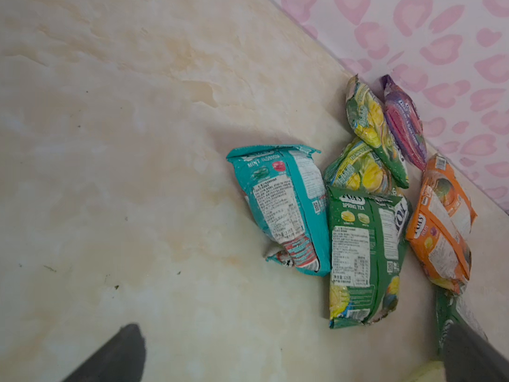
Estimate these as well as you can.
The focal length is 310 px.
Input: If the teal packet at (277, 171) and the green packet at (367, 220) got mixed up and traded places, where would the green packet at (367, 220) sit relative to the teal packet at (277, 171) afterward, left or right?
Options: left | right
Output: left
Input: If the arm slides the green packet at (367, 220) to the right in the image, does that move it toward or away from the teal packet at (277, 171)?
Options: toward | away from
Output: away from
